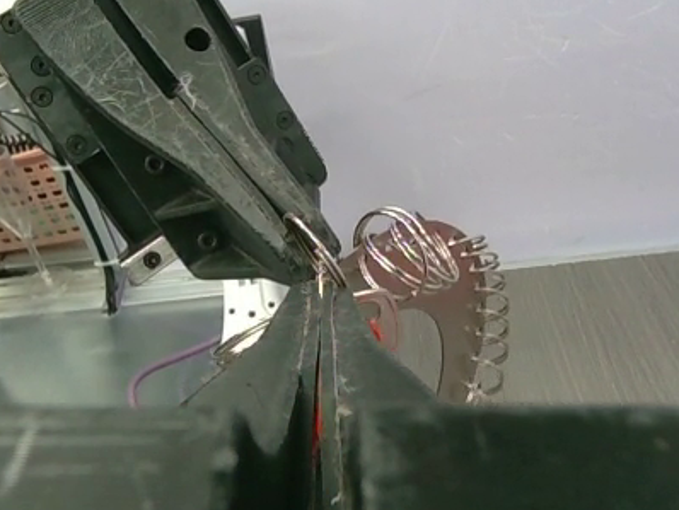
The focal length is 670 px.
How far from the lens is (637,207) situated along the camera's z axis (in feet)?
2.82

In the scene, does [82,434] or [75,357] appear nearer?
[82,434]

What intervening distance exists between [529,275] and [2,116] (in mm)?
637

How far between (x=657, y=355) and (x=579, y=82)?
12.17 inches

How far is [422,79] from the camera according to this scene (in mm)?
751

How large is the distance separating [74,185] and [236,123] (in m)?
0.69

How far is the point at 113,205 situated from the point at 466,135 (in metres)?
0.63

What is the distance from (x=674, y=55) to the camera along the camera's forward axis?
2.394 feet

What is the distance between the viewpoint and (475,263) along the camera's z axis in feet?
0.55

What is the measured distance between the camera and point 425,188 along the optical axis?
0.84 meters

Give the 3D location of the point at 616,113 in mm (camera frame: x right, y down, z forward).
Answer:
(323, -166, 774)

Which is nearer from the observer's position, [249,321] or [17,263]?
[249,321]

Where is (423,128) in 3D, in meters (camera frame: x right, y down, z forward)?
(0.100, -0.150, 0.789)

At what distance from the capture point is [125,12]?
0.630 feet

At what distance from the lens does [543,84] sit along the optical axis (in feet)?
2.47

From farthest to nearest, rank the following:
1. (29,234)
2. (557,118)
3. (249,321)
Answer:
1. (29,234)
2. (557,118)
3. (249,321)

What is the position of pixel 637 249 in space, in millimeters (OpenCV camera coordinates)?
(377, -7, 851)

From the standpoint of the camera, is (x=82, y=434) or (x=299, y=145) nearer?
(x=82, y=434)

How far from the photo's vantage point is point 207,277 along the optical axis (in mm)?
220

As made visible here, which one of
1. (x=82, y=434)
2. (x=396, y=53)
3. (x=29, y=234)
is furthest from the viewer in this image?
(x=29, y=234)

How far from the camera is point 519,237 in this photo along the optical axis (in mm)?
891

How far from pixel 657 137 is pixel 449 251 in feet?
2.40

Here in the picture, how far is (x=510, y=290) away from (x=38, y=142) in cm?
57.3
